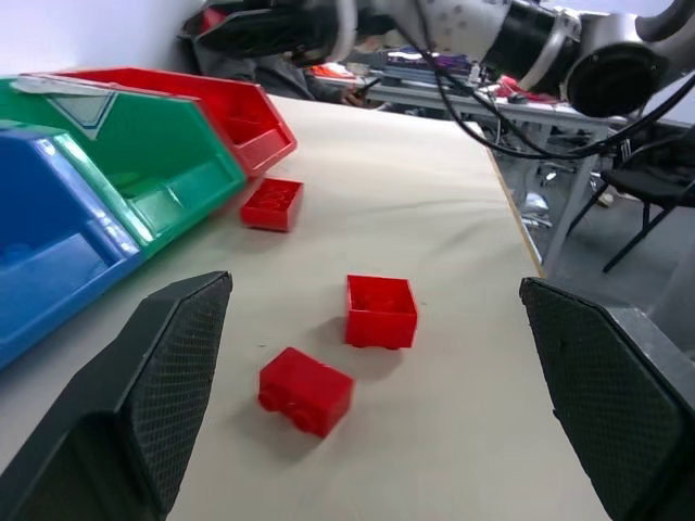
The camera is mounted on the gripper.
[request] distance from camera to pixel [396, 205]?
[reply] Approx. 14.6 inches
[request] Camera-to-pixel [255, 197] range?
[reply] Approx. 12.4 inches
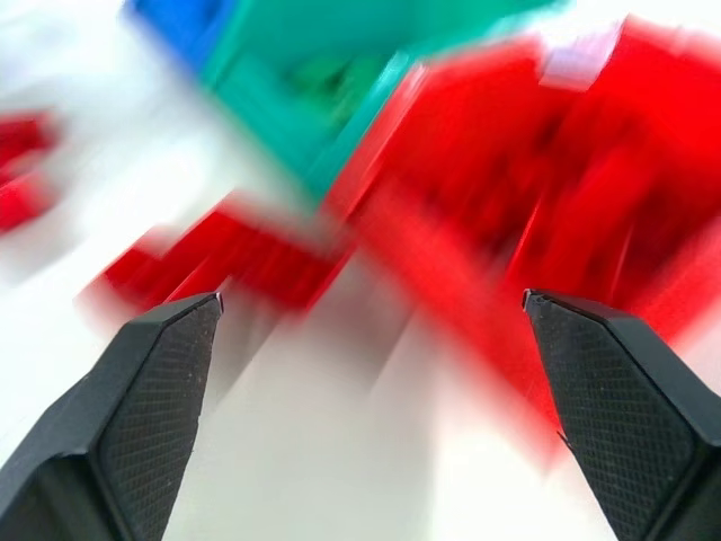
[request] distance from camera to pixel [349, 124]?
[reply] Approx. 7.0 inches
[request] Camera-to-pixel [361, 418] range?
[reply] Approx. 6.4 inches
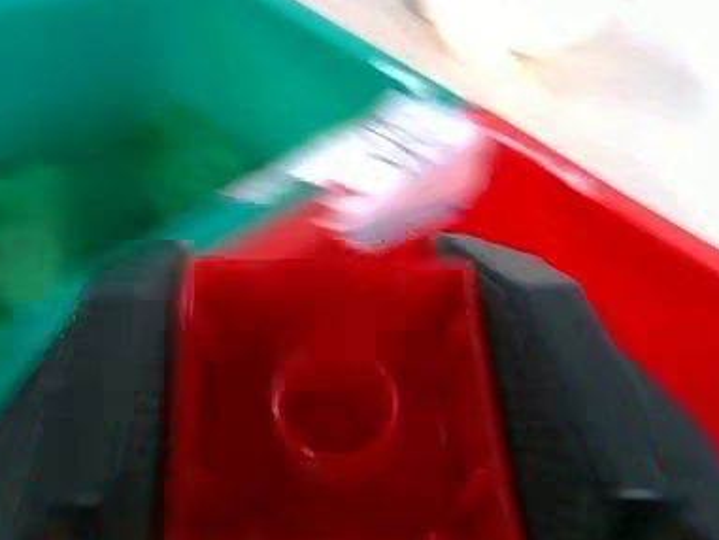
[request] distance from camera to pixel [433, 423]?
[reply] Approx. 3.0 inches
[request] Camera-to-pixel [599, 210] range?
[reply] Approx. 8.2 inches
